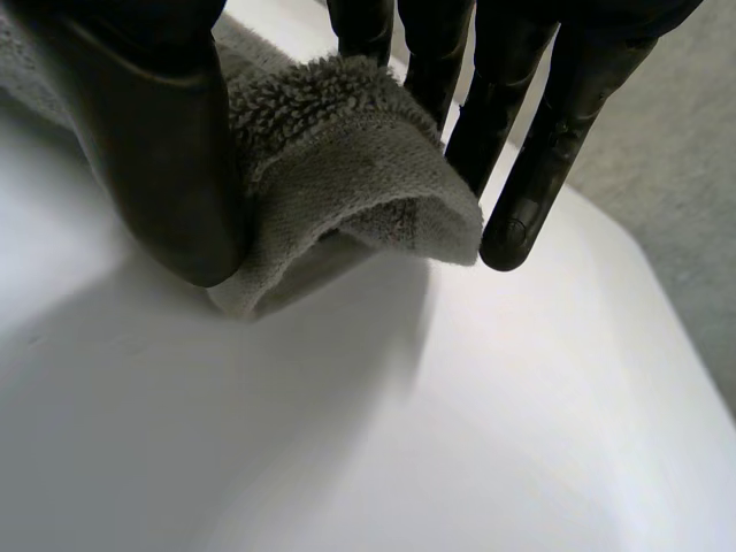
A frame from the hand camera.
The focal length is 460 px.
### How far off is the surface at x=588, y=326 from whoever took this picture?
[A] 147 millimetres
[B] 666 millimetres
[C] 313 millimetres
[D] 69 millimetres
C

### Estimate the distance from the camera to the surface at x=658, y=185.
[A] 406 millimetres
[B] 176 millimetres
[C] 267 millimetres
[D] 616 millimetres
D

### How far is the surface at x=588, y=326 to the surface at x=511, y=438?
[A] 82 millimetres
[B] 163 millimetres
[C] 324 millimetres
B

### The surface at x=559, y=222 to the surface at x=652, y=262, how far?
[A] 200 millimetres
[B] 302 millimetres
B

### Is it the case that the surface at x=671, y=48 lies farther from the camera than the surface at x=511, y=438?
[A] Yes
[B] No
A

### So how far away from us is the surface at x=664, y=316 in this picture?
[A] 313 millimetres
[B] 445 millimetres
B

### What is the depth value of the surface at x=559, y=222?
[A] 470 millimetres
[B] 334 millimetres
A

### Using depth, how far is the surface at x=664, y=316 from the surface at x=658, y=185?
[A] 137 millimetres
[B] 260 millimetres
[C] 38 millimetres
[D] 72 millimetres
B

